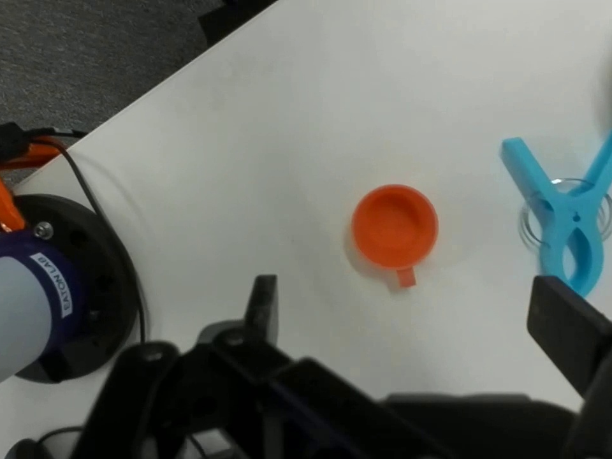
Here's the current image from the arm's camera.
Input: how far away is the surface at (387, 305) from the camera in this shot
(in centimetres)
Output: Roughly 36.2 centimeters
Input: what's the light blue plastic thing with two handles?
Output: a spring clamp
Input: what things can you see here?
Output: there's a small orange cup, a blue plastic clamp, a black gripper, some cables and part of a robot arm's base on a white table.
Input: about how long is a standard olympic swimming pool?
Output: an olympic swimming pool is 50 metres long.
Input: depth from camera for the surface at (544, 128)
(in centimetres)
Output: Roughly 32.5 centimeters
Input: How far off is the cup located at (395, 227) from whoever took this picture (centimetres)?
Output: Roughly 34.3 centimeters
Input: distance camera the surface at (496, 219)
(in centimetres)
Output: Roughly 34.0 centimeters
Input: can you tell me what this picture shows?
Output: it's a view from above of a white tabletop with a few objects on it, seen past the dark fingers of a robot gripper.
